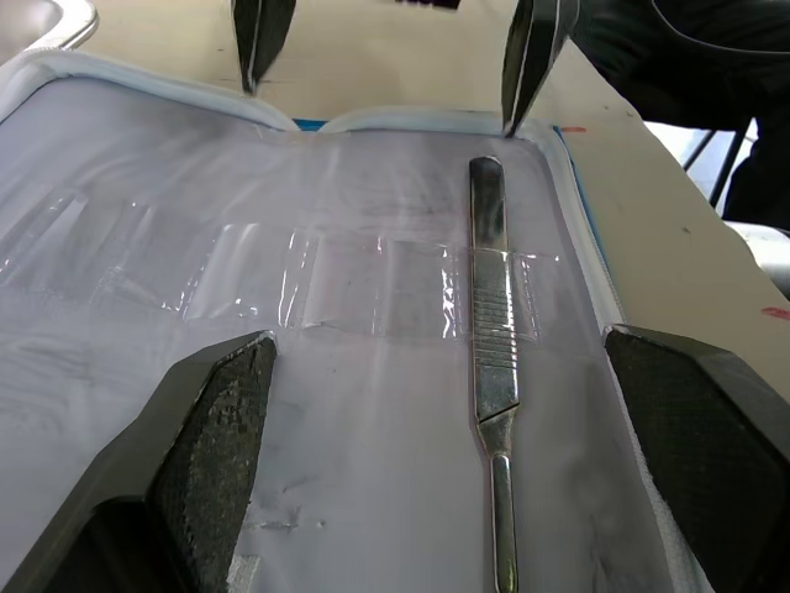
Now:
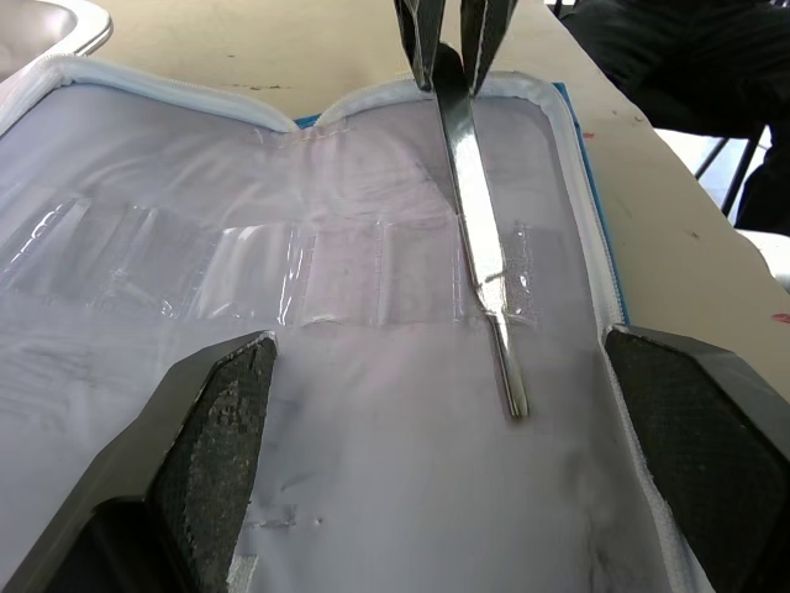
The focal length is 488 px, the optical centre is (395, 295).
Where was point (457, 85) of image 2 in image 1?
moved
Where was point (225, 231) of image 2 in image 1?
[224, 227]
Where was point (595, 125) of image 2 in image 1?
[586, 119]
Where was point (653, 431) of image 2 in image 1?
on the gripper
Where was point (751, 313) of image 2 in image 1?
[738, 306]
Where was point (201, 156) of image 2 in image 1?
[195, 151]
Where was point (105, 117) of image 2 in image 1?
[96, 112]
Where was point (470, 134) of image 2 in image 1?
moved
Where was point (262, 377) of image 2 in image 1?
on the gripper
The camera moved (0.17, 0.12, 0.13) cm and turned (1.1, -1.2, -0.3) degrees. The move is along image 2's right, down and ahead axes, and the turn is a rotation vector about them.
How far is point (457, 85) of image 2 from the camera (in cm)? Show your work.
In image 1: it moved, so can't triangulate
Estimated depth ~ 13.7 cm
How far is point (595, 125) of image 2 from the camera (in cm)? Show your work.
In image 1: (586, 119)
Lens distortion: small
With the camera's turn undone = (586, 119) rotated by (-1.1, 1.2, 0.3) degrees = (597, 129)
Disparity in y = 129 - 125 = 4 px, too small to triangulate
Estimated depth ~ 18.8 cm
